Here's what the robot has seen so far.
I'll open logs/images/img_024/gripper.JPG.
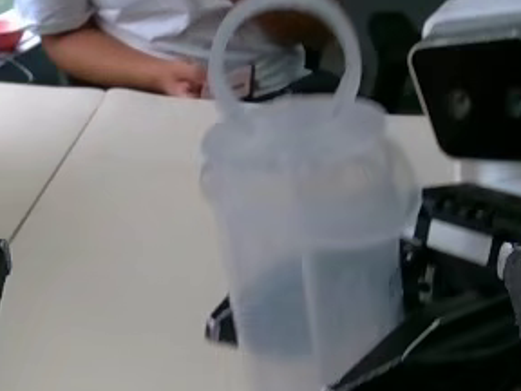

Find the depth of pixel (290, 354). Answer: 15.9 centimeters.
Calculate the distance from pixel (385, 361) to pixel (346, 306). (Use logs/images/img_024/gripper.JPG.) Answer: 1.4 centimeters.
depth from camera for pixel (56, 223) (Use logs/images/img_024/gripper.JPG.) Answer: 49.9 centimeters.
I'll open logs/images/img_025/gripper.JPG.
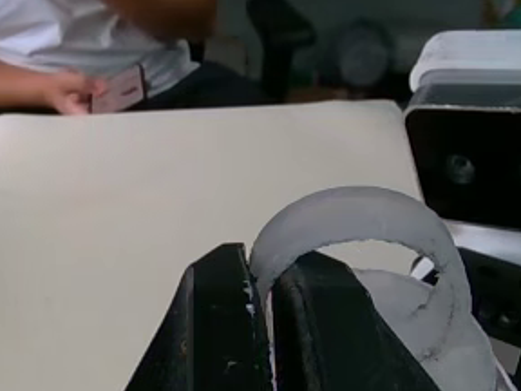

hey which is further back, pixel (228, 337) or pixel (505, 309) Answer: Pixel (505, 309).
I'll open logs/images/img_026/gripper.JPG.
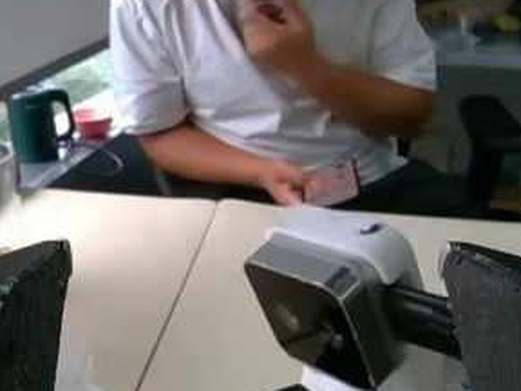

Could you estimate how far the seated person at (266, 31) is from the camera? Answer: 98.7 centimeters.
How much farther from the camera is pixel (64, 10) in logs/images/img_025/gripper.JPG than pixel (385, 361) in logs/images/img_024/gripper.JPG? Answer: 81.3 centimeters.
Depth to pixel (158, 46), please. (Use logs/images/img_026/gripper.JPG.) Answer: 104.6 centimeters.
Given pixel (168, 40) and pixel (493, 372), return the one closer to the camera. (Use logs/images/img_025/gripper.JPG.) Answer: Pixel (493, 372).
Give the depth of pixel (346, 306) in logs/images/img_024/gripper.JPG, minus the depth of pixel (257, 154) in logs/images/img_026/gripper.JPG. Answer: -91.9 centimeters.
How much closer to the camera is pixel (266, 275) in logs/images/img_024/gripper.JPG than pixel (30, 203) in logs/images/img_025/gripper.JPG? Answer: 37.2 centimeters.
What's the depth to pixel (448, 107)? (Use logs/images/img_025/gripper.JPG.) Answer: 17.1 centimeters.
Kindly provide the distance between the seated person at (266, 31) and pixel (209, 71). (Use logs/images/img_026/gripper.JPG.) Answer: 11.5 centimeters.
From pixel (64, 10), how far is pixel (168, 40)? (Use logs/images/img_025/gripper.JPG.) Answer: 16.2 centimeters.
